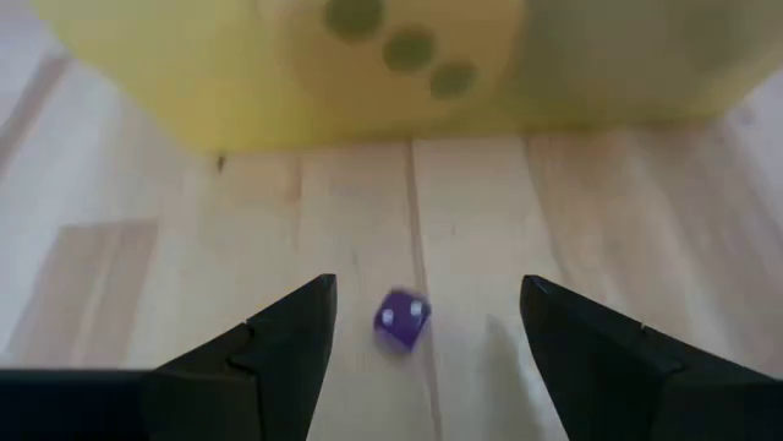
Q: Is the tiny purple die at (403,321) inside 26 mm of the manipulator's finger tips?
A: Yep.
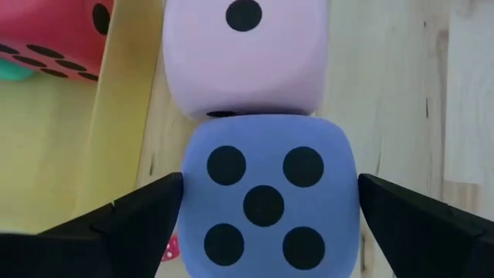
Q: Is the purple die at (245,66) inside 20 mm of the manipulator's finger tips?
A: Nope.
